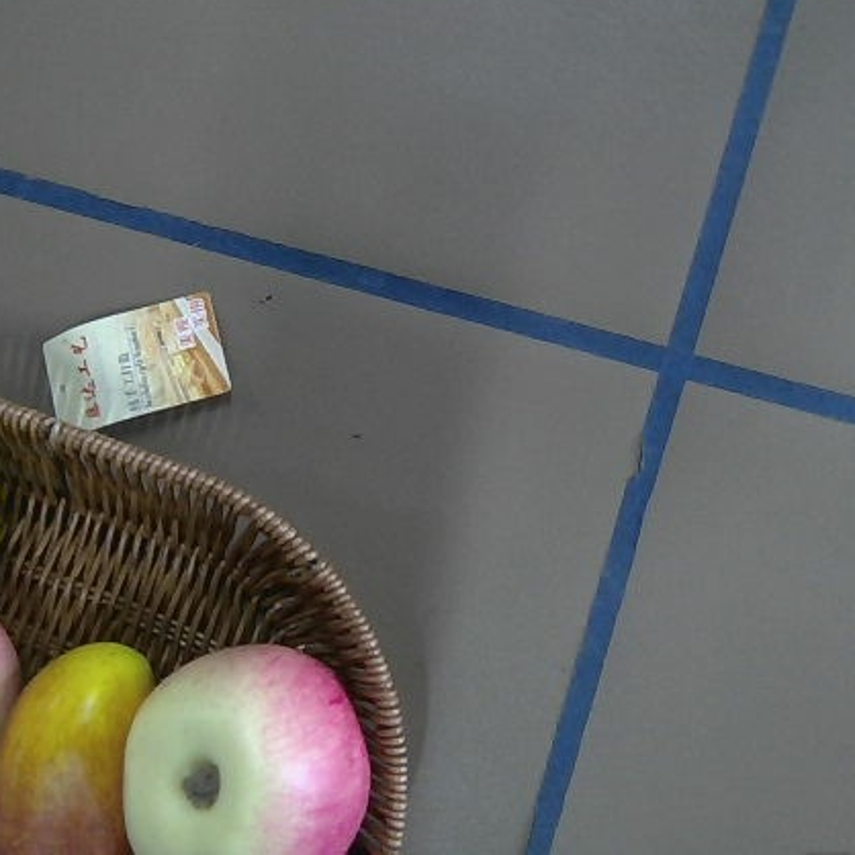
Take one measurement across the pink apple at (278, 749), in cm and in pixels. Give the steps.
Actual size ≈ 7.5 cm
Edge pixels: (127, 749), (365, 749)
Apparent size = 365 - 127 = 238 px
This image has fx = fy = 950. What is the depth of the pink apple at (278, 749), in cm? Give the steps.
Depth = focal length * actual size / apparent size = 950 * 7.5 / 238 = 29.9 cm
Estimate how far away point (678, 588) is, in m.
0.353
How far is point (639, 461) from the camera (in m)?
0.355
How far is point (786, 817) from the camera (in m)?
0.349
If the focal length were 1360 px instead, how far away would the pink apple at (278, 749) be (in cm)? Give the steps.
Depth = focal length * actual size / apparent size = 1360 * 7.5 / 238 = 42.9 cm
